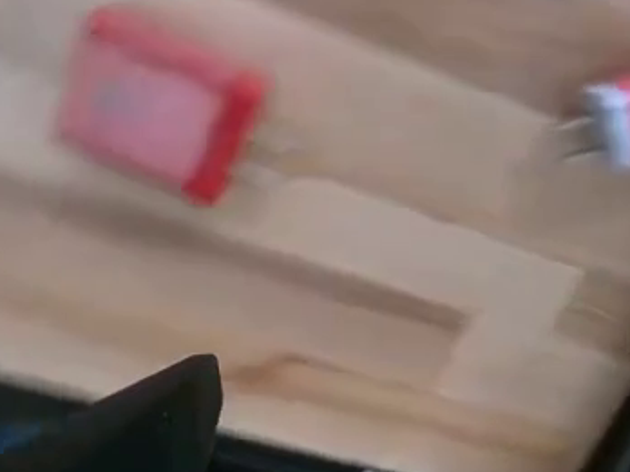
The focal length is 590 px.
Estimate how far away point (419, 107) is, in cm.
22.0
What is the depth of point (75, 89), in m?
0.183
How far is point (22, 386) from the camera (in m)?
0.259
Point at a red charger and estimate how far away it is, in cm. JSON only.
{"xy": [160, 100], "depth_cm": 18.6}
